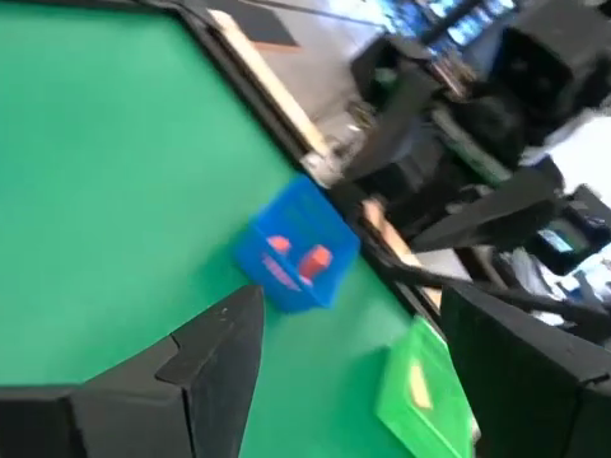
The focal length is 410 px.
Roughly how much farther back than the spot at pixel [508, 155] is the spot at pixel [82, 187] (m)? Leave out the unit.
0.091
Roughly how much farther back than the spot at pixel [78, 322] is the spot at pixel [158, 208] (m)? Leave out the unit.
0.105
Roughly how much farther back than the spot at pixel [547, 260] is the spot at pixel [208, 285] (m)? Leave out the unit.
0.127
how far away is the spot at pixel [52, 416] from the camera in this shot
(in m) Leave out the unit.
0.035
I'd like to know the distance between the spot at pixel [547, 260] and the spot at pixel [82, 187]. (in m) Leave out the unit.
0.348
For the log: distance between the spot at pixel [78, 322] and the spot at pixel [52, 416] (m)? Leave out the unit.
0.282
